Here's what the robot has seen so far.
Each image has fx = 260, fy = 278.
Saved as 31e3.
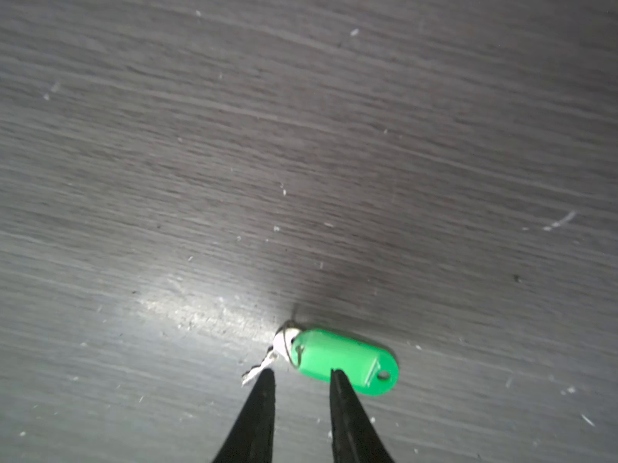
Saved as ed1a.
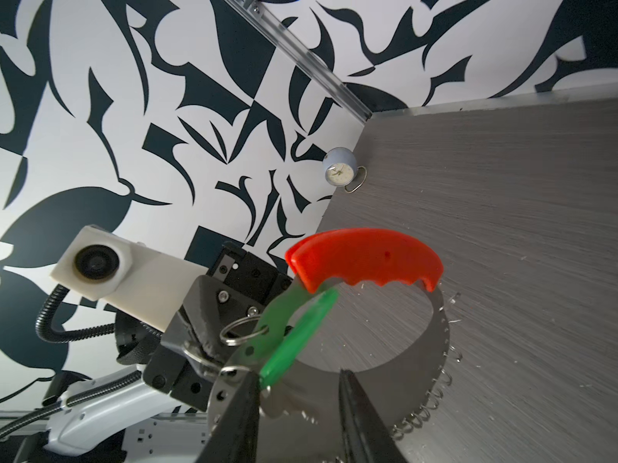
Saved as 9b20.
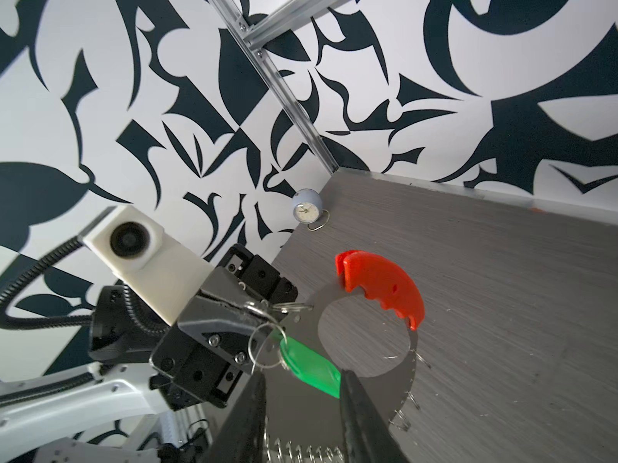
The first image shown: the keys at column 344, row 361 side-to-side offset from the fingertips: Right 1.9 cm.
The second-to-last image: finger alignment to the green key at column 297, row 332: Left 0.1 cm, up 0.3 cm.
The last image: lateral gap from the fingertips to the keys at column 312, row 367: Right 0.5 cm.
